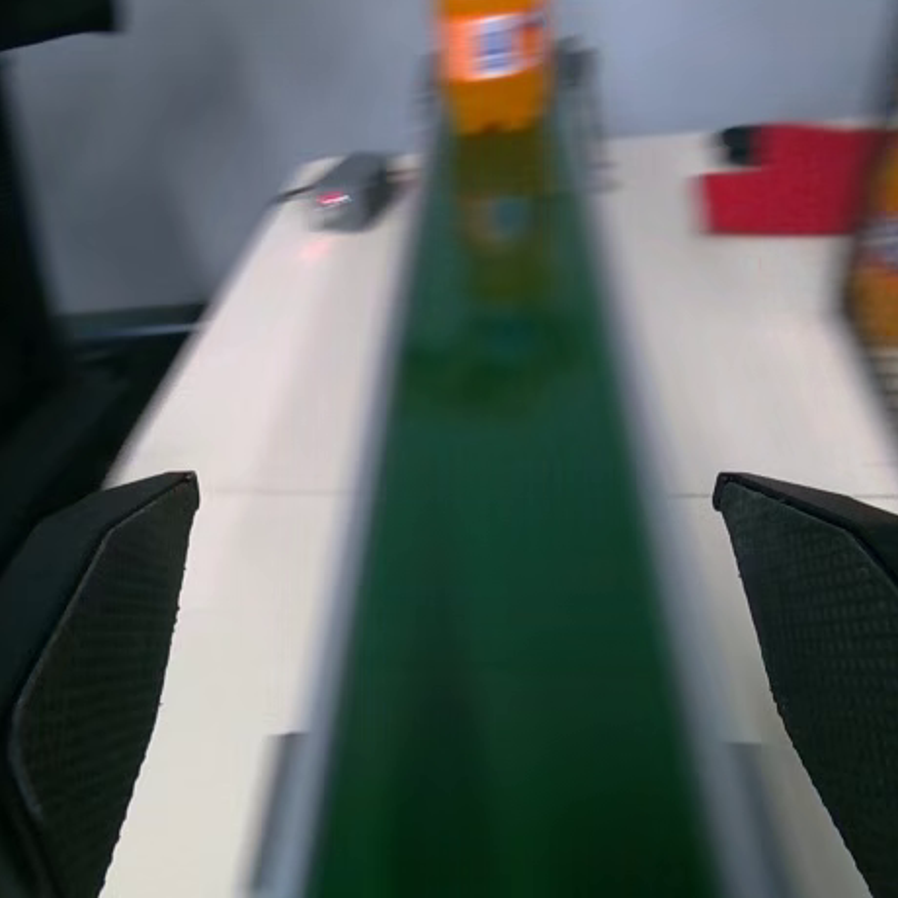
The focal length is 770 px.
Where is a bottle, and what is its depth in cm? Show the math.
Position in the image: (492, 0)
Endpoints: (440, 47), (549, 47)
Apparent size = 549 - 440 = 109 px
Physical size ~ 5.9 cm
Distance from the camera = focal length * physical size / apparent size = 770 * 5.9 / 109 = 41.7 cm
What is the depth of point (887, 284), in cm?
34.6
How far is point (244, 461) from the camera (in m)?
0.393
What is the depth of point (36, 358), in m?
0.792
